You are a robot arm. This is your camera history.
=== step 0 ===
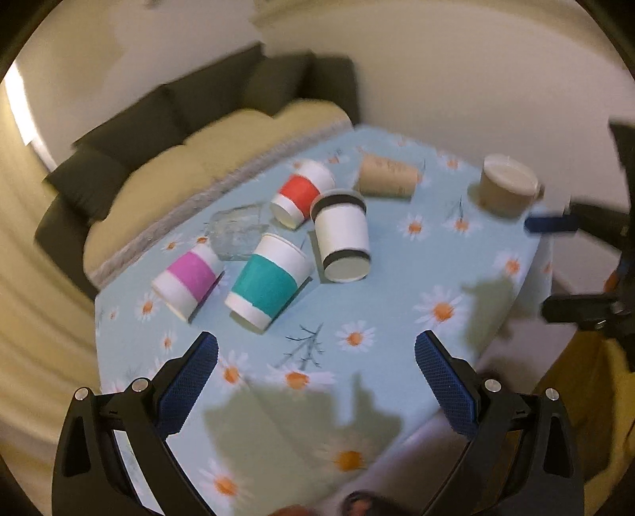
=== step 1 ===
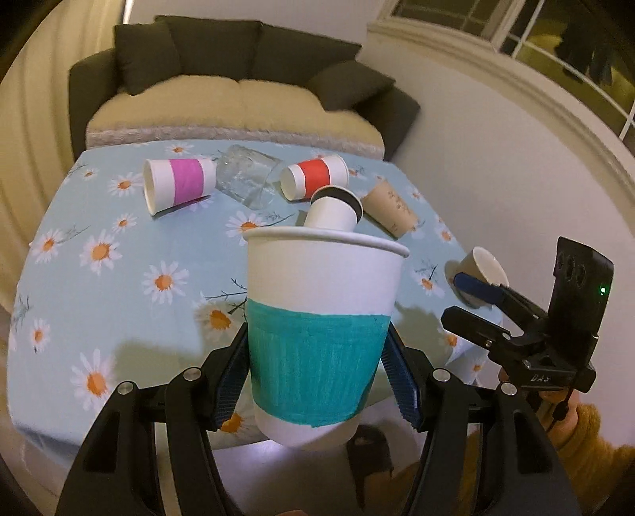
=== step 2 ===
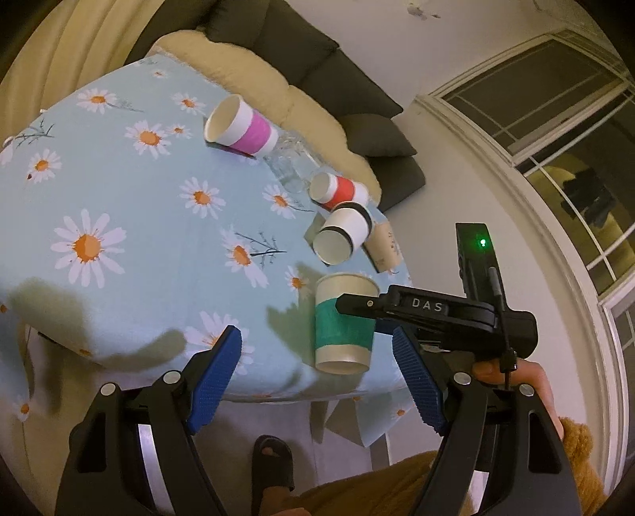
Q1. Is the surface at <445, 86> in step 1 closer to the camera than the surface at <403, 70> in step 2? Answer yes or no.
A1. Yes

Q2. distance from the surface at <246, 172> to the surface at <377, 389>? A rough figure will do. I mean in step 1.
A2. About 0.31 m

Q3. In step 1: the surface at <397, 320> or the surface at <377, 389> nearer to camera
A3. The surface at <377, 389>

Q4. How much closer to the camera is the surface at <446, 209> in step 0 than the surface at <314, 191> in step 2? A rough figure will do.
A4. 0.08 m

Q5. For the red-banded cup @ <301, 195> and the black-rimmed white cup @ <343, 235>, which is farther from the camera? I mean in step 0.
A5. The red-banded cup

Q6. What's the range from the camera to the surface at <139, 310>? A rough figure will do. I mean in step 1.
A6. About 0.19 m

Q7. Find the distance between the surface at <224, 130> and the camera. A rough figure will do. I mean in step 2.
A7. About 0.25 m

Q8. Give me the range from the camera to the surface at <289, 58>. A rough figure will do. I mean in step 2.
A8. About 0.88 m

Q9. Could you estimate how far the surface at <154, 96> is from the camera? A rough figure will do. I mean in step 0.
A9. About 0.74 m

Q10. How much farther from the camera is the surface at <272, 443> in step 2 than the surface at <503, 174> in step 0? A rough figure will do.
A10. 0.22 m

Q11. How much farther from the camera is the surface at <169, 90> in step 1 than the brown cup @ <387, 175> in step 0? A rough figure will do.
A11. 0.24 m

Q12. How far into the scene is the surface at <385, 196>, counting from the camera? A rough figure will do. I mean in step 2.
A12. About 1.10 m

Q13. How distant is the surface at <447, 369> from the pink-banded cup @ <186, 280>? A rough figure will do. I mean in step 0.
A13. About 0.29 m

